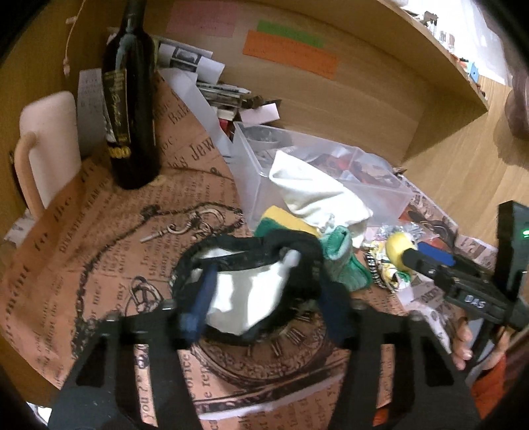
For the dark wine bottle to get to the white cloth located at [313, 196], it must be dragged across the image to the right.
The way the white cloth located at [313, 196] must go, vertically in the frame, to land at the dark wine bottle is up.
